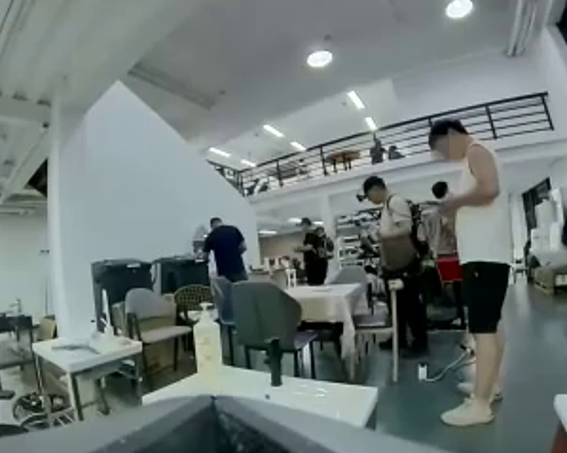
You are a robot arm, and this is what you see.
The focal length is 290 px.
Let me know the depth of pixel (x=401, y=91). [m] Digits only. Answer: 6.54
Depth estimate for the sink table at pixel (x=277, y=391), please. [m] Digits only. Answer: 0.90
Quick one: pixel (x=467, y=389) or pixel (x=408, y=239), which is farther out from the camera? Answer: pixel (x=408, y=239)
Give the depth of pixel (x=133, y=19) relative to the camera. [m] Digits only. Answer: 1.34
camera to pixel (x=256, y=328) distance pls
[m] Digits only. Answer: 1.56
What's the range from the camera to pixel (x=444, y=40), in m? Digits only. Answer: 5.59
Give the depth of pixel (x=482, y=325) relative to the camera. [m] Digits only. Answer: 1.38
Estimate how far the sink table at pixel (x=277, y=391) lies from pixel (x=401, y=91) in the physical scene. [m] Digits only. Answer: 7.32
